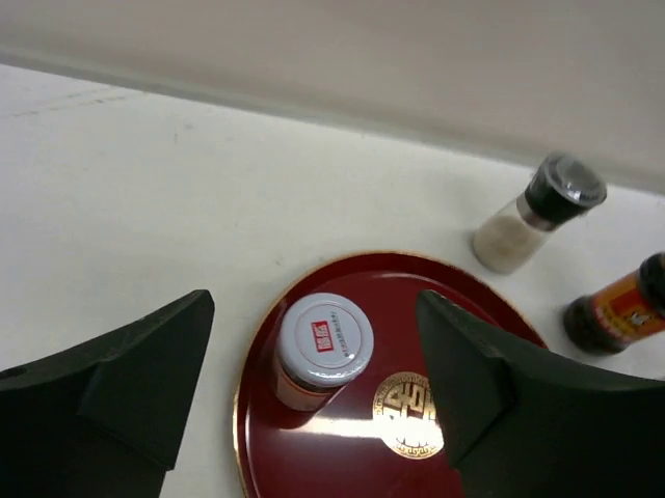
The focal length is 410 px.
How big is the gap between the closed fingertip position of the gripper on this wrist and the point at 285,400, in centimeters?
19.2

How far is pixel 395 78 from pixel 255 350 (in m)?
0.363

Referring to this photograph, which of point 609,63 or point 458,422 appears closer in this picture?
point 458,422

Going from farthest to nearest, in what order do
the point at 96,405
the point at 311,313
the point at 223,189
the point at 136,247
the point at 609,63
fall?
1. the point at 609,63
2. the point at 223,189
3. the point at 136,247
4. the point at 311,313
5. the point at 96,405

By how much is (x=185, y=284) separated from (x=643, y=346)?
0.495 metres

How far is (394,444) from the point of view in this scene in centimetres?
32.9

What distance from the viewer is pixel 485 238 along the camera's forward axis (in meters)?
0.444

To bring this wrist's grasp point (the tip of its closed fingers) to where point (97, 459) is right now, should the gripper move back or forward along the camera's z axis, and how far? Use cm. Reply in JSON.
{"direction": "back", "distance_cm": 7.1}

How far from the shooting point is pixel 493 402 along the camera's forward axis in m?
0.083

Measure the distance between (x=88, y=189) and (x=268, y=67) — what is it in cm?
24.6

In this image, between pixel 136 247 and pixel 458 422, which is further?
pixel 136 247

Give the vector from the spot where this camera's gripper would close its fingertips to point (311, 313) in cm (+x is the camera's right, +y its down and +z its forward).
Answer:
(-0.4, 2.2, 11.8)

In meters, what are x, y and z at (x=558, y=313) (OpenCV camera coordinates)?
(0.259, 0.066, 0.445)

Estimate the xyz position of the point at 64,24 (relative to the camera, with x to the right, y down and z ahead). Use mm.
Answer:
(-287, -255, 442)

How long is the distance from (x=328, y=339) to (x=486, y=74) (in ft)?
1.302

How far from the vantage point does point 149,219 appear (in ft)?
1.275

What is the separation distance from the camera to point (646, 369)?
0.433 m

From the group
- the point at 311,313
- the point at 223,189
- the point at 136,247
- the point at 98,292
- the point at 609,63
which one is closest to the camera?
the point at 311,313

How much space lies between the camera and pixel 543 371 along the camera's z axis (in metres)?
0.072

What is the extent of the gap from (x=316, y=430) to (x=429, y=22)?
418mm

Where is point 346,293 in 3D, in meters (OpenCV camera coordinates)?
(0.021, 0.037, 0.392)

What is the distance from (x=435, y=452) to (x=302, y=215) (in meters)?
0.258

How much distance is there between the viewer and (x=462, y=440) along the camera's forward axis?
10.2 cm

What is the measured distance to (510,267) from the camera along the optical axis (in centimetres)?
44.7

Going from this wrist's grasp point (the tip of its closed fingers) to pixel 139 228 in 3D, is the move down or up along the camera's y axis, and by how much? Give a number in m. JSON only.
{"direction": "up", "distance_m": 0.041}

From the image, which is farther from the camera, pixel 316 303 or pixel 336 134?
pixel 336 134

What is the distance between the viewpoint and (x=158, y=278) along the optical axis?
14.16 inches
